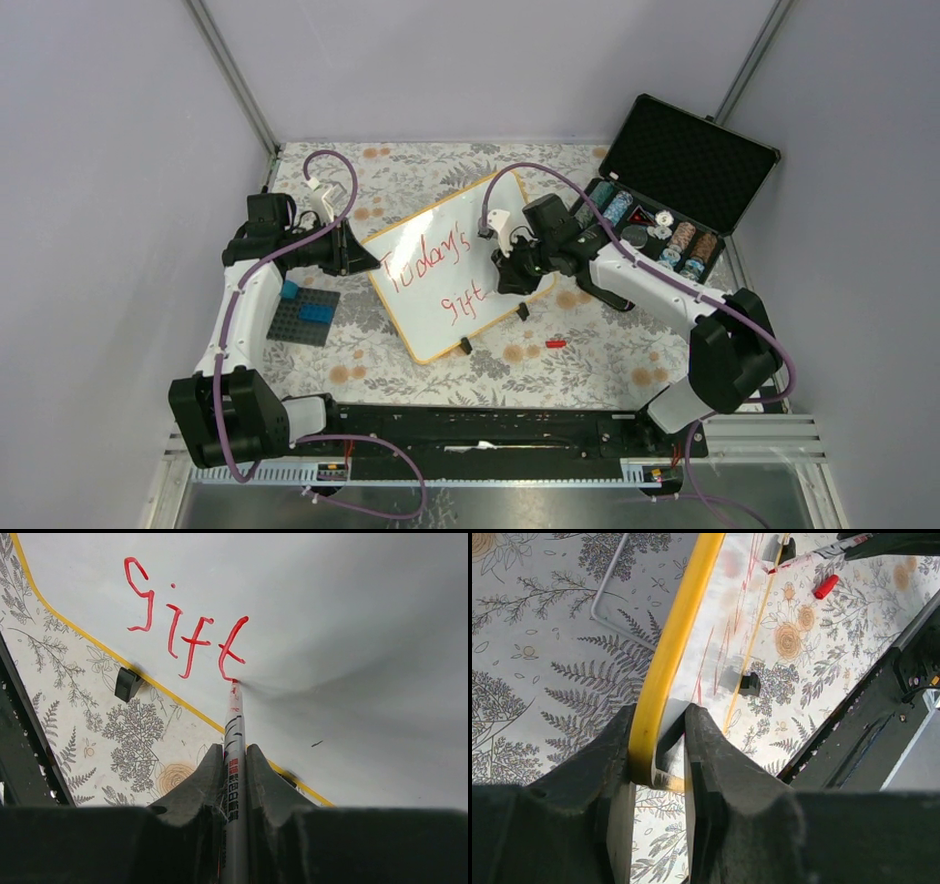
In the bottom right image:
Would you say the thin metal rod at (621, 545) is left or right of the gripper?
left

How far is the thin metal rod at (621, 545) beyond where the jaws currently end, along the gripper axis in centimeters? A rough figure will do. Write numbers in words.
twenty-two centimetres

